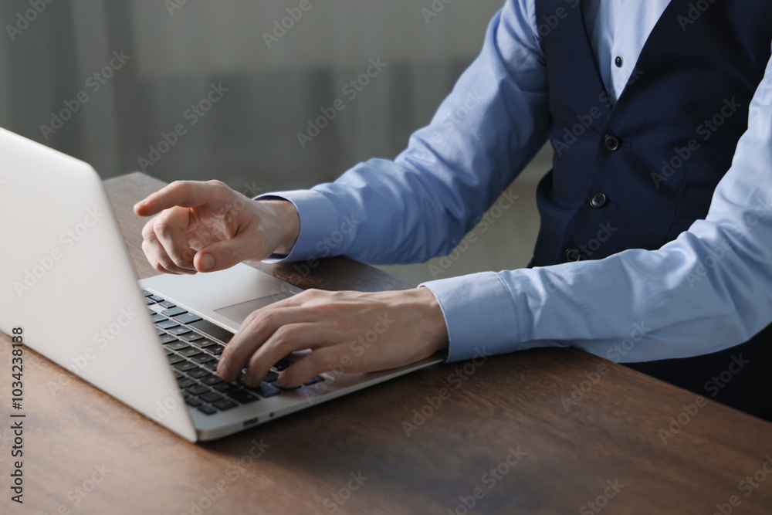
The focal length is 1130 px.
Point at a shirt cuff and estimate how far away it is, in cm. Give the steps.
Pixel: (476, 315)
Endpoints: (454, 277), (499, 353)
Span in pixels = sqrt((499 - 454)^2 + (353 - 277)^2) = 88 px
Physical span: about 9.8 cm
Distance = focal length * physical span / span in pixels = 1130 * 9.8 / 88 = 125.8 cm
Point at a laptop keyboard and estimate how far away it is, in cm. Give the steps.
Pixel: (204, 357)
Endpoints: (143, 293), (256, 401)
Span in pixels = sqrt((256 - 143)^2 + (401 - 293)^2) = 156 px
Physical span: about 16.5 cm
Distance = focal length * physical span / span in pixels = 1130 * 16.5 / 156 = 119.5 cm
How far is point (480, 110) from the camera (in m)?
1.830
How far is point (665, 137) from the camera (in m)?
1.603
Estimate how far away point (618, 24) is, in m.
1.685
